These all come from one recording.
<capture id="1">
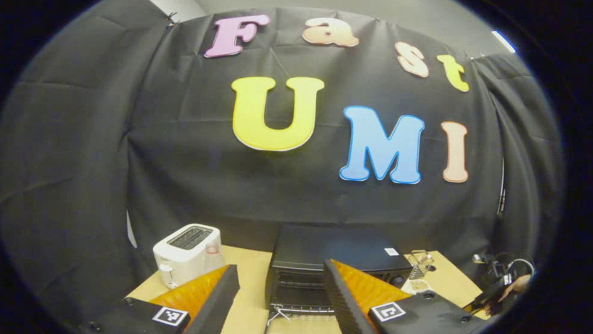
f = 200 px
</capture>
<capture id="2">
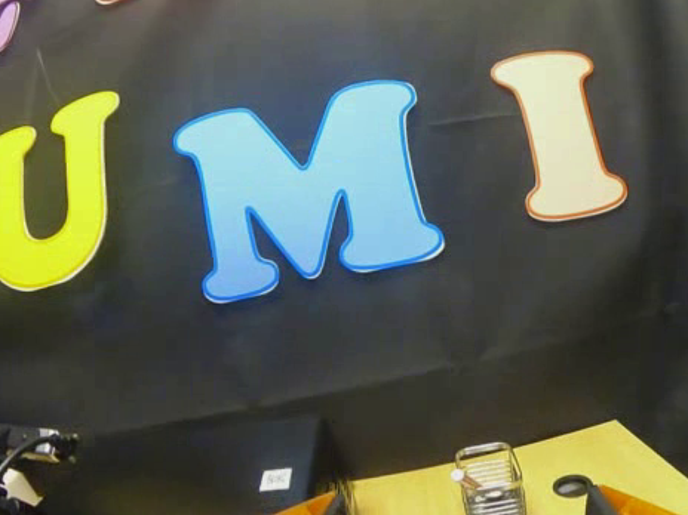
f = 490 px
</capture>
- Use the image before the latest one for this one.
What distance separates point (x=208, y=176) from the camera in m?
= 0.687
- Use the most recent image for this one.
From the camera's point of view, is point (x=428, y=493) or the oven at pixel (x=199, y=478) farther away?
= point (x=428, y=493)
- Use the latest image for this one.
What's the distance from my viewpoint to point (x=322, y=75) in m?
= 0.699
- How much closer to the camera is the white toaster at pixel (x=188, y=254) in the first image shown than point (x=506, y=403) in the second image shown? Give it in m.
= 0.315
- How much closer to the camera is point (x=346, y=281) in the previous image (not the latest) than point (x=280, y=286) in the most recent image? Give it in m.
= 0.603
